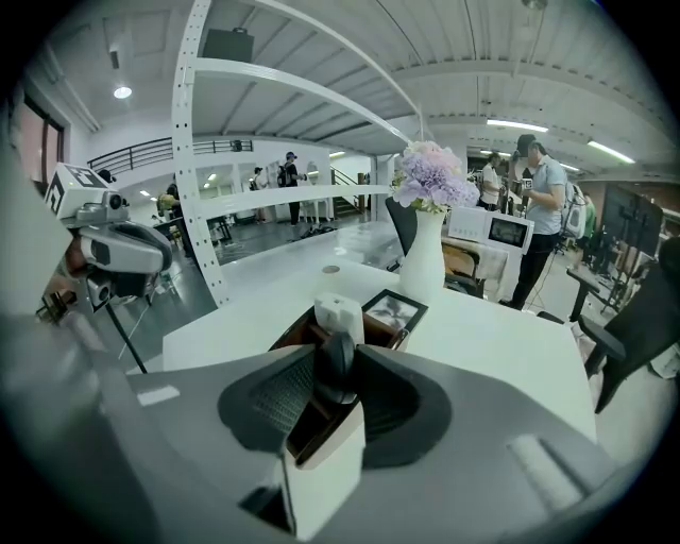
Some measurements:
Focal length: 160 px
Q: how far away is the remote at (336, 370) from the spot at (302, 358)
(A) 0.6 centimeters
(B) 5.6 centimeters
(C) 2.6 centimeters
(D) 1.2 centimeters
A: (C)
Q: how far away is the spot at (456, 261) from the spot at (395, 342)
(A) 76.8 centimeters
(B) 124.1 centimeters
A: (B)
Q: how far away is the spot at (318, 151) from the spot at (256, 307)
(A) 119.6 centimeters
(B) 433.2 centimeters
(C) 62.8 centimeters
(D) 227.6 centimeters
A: (B)
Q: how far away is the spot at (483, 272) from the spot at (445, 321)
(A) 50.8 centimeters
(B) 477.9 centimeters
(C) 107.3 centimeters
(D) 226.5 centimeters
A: (C)
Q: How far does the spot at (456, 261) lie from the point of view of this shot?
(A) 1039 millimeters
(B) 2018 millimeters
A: (A)
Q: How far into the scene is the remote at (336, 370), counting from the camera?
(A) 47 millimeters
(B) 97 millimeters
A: (B)
